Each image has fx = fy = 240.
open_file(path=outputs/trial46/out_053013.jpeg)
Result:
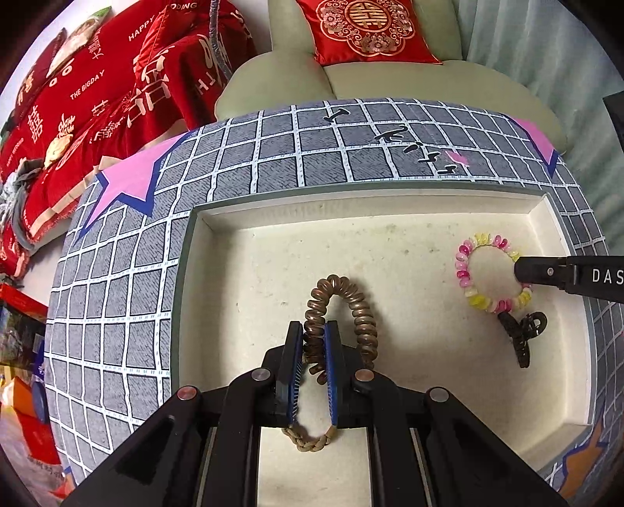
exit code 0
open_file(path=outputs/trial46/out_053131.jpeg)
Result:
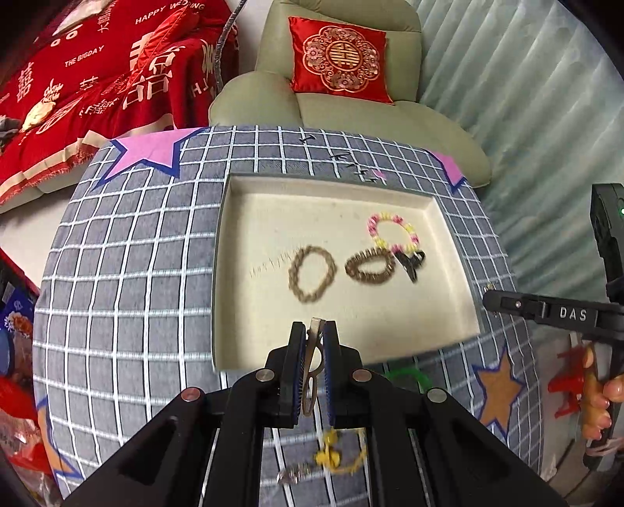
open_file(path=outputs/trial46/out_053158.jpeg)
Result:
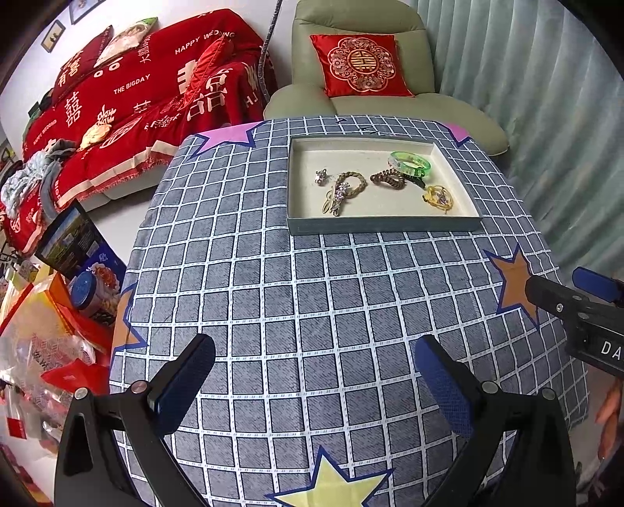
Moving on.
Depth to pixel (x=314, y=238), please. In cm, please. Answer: 31.5
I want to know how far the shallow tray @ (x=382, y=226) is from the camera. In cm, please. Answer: 30.6
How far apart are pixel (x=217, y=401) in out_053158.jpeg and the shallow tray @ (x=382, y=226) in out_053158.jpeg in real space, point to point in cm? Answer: 29.1
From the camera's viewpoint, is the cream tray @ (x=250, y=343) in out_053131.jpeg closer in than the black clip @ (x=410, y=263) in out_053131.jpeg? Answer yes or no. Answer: Yes.
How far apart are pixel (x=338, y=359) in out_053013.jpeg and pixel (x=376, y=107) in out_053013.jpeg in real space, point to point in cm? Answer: 26.3
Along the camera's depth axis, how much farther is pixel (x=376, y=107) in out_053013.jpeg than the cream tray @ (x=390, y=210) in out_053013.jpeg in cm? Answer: 6.5
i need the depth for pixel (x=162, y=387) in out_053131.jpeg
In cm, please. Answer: 16.5
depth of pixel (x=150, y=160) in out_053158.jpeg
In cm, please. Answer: 81.5
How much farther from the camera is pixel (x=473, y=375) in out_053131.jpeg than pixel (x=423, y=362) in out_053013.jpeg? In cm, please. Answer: 11.3
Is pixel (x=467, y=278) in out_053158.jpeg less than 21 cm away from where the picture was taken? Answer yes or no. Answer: No.
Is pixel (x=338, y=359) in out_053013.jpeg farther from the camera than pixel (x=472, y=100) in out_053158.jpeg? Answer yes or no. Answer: No.
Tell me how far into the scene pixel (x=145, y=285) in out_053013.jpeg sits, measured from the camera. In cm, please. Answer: 16.1
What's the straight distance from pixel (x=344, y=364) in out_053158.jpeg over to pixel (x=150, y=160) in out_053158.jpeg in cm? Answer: 112.2
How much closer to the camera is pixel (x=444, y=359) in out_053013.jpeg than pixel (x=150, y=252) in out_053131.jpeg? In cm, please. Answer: 9.7
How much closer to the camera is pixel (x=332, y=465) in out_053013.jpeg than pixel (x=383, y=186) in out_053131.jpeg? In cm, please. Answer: 19.5
